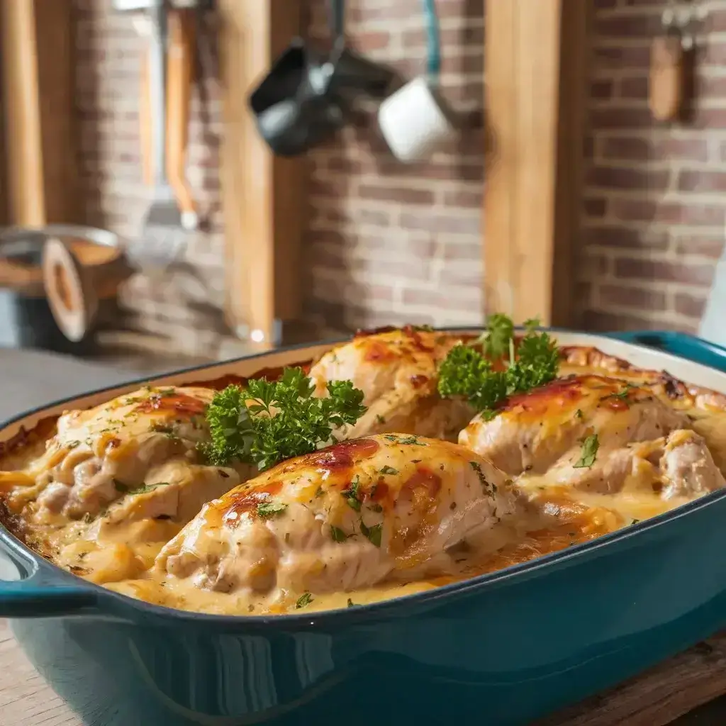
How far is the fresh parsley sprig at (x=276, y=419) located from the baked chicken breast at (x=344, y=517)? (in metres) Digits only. 0.095
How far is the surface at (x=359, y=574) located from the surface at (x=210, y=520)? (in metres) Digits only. 0.063
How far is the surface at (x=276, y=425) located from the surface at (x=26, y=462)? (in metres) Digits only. 0.121
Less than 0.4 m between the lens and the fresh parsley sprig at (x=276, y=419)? no
